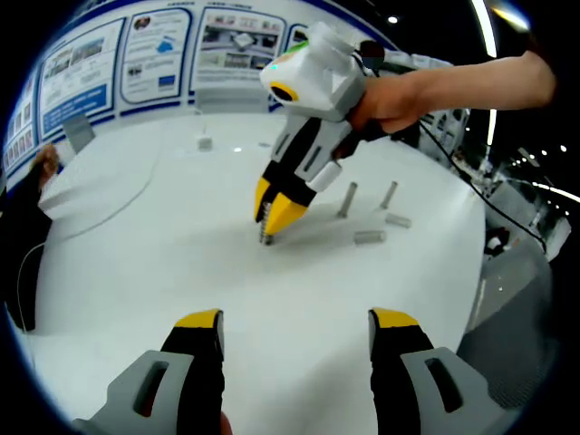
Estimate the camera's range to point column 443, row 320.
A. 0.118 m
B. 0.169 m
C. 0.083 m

B

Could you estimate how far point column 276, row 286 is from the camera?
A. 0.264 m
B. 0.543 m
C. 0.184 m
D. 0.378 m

C

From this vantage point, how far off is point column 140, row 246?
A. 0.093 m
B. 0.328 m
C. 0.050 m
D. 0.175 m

D

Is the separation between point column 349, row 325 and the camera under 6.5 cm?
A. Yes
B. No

B

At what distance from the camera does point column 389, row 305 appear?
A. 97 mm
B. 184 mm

B

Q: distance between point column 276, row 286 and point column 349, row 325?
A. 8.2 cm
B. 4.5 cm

A

